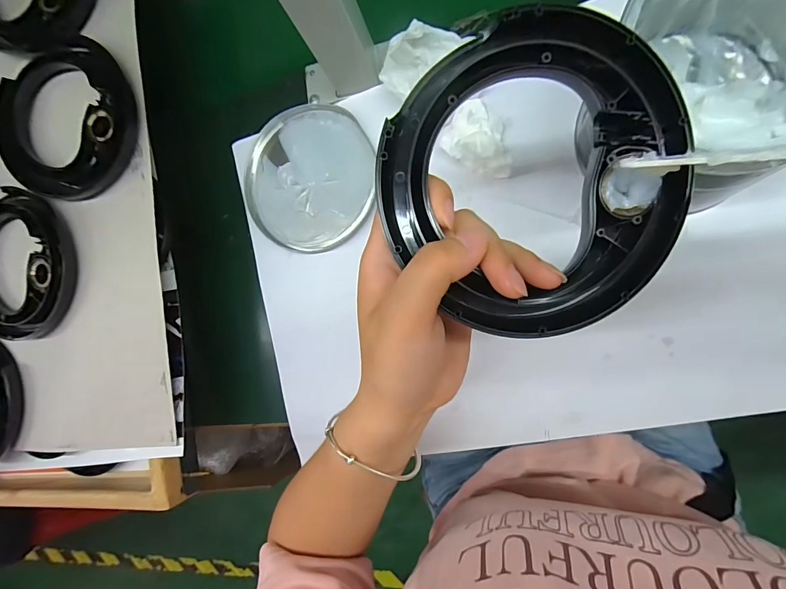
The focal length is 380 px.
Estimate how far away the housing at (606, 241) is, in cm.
16.6
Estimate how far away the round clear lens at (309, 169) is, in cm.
35.6
